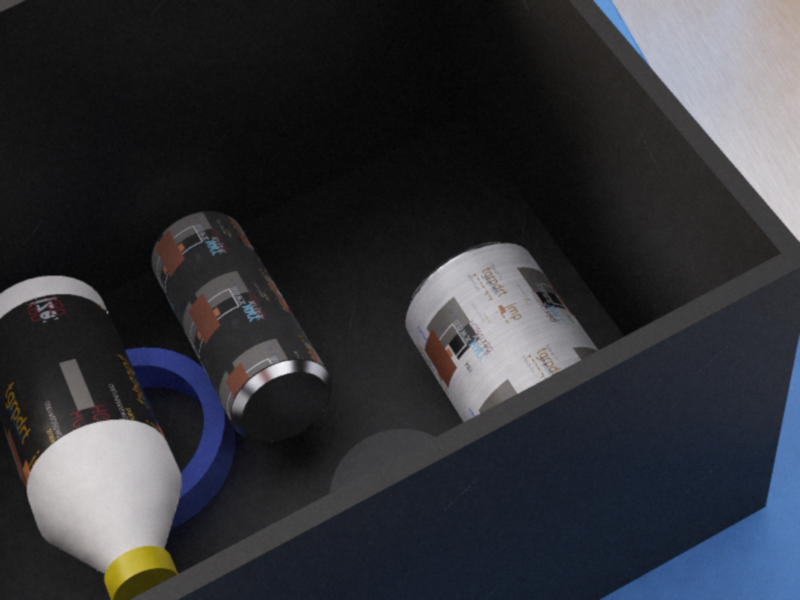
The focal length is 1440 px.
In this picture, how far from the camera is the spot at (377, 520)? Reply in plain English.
0.503 m.
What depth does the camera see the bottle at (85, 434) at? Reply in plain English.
Roughly 0.639 m.
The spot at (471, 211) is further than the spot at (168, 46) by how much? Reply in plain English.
by 0.113 m
